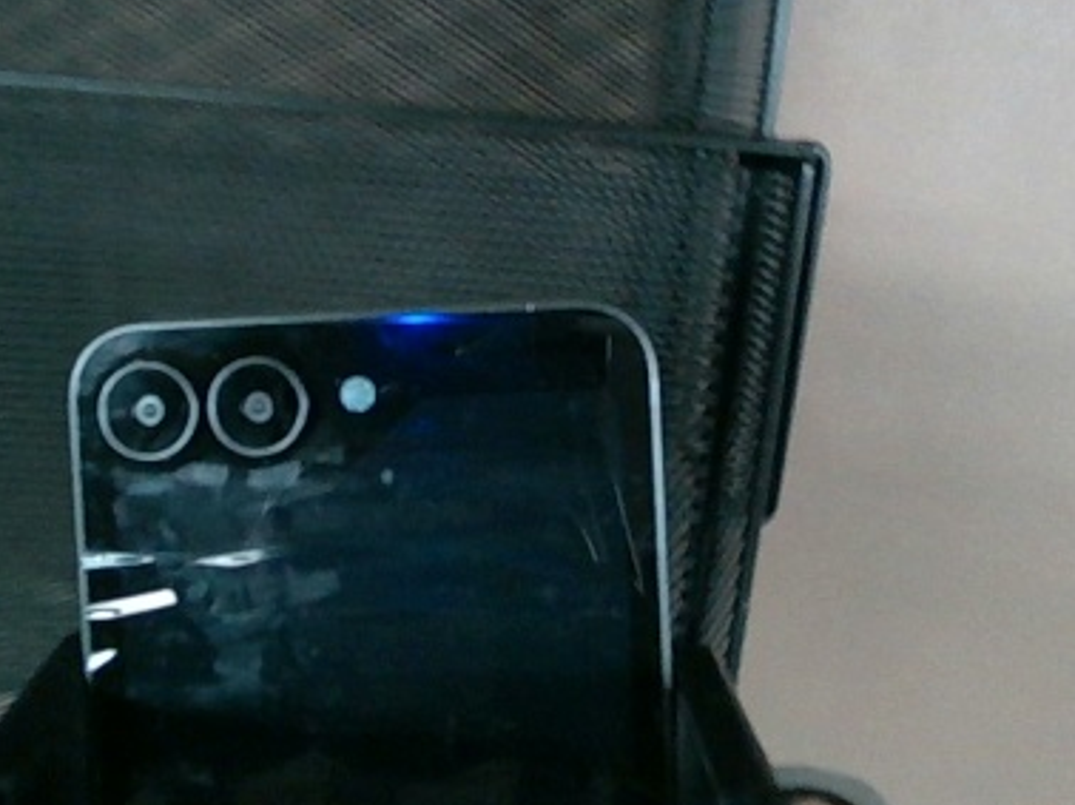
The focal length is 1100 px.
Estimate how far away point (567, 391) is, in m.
0.15
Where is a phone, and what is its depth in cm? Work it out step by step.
Location: (373, 550)
Opposite edges: (85, 649), (667, 621)
Apparent span = √((667 − 85)² + (649 − 621)²) = 583 px
Actual span ≈ 7.7 cm
Depth = focal length × actual span / apparent span = 1100 × 7.7 / 583 = 14.5 cm
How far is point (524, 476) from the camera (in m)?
0.15
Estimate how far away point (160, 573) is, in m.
0.14
